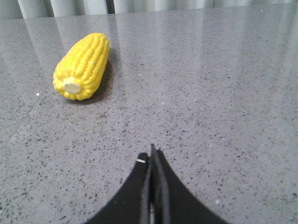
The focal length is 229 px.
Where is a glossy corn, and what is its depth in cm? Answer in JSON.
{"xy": [83, 65], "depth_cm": 25.0}
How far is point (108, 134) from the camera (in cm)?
21.8
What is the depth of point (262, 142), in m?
0.199
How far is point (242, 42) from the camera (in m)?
0.401
